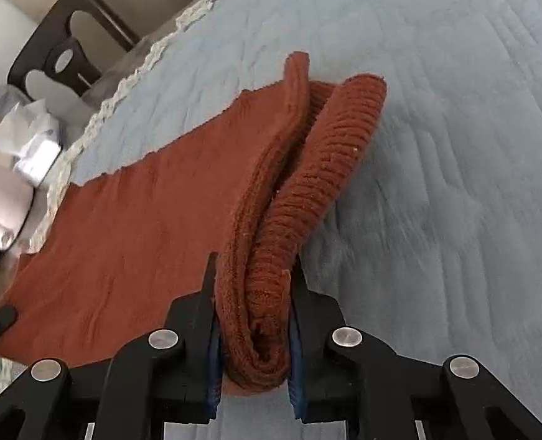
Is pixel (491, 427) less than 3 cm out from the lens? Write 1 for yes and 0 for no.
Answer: 0
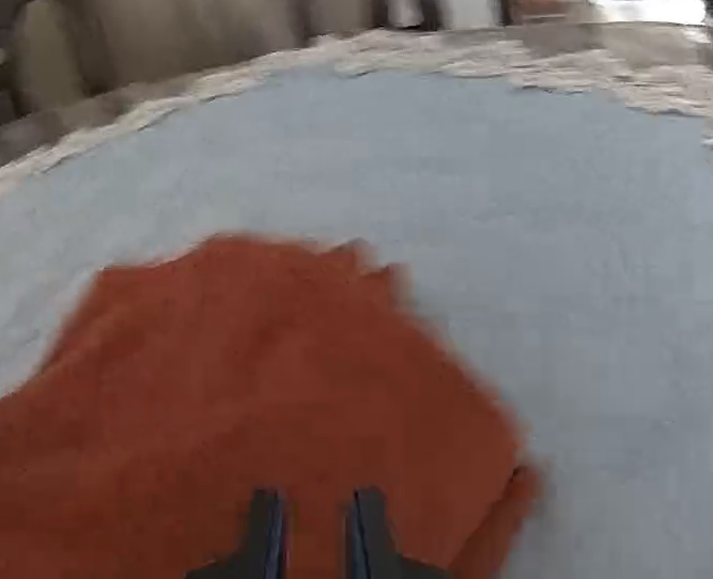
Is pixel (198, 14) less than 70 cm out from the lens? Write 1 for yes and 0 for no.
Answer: 0
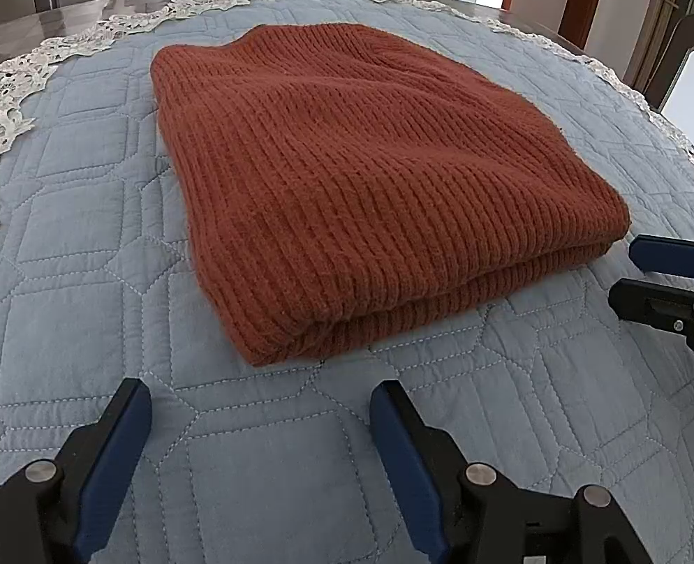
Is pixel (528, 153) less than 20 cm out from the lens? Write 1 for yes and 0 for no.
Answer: 1
